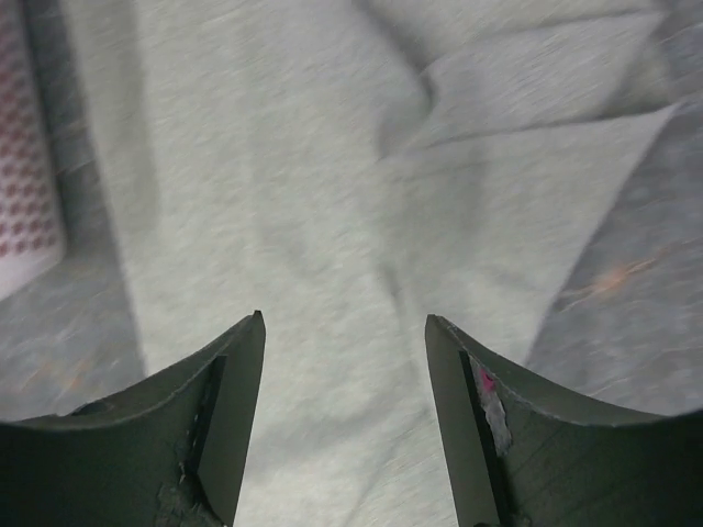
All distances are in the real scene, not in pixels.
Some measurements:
Point [660, 382] and point [469, 57] sit about 21 cm from each other.
In the comparison between point [70, 62] and point [91, 415], the closer to the camera is point [91, 415].
From the viewpoint of this photo, point [660, 382] is 24 cm away.
In the real scene, point [529, 291] and point [504, 203] are separated by 5 cm, point to point.
The range from the camera to point [529, 291] is 24 cm.
The distance between the lens and point [469, 57] is 22 cm.
Going straight from point [91, 415] to point [70, 62] covers 28 cm.
Measured from the camera, point [174, 143] is 26 cm away.
